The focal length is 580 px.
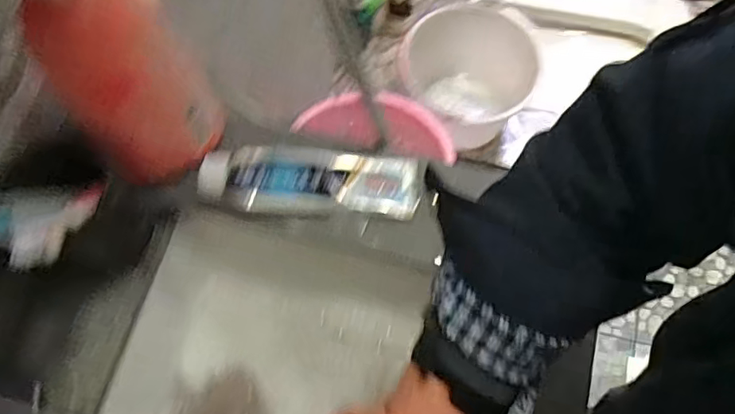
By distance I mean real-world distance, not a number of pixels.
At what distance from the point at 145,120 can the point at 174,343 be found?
233 mm

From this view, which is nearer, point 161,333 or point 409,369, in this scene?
point 409,369

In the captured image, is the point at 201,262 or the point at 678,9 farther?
the point at 678,9

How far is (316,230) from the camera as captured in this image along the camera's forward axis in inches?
19.95

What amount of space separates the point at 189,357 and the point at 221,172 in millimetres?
195

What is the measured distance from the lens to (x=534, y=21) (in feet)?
4.861

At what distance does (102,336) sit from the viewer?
0.468 m

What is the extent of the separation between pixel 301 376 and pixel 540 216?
340mm

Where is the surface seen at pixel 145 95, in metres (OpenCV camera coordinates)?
(-0.166, -0.084, 0.433)

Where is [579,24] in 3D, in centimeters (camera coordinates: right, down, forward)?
(54.5, -46.9, 148.8)

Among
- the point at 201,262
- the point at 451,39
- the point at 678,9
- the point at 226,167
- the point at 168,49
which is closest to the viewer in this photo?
the point at 168,49

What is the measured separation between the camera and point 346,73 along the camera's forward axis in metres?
1.316

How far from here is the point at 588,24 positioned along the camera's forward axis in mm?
1489

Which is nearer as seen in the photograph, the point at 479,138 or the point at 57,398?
the point at 57,398

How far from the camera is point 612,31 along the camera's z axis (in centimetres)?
148.7

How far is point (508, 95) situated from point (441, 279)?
3.601 feet

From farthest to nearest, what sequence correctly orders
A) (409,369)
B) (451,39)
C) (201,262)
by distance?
(451,39) → (201,262) → (409,369)

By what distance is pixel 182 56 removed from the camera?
440mm

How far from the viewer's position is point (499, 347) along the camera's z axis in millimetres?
318

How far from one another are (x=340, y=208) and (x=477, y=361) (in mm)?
221

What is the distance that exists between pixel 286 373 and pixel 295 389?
0.057 ft

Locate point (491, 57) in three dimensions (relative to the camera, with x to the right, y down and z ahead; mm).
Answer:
(277, -333, 1294)

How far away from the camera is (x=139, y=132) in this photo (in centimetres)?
45.0
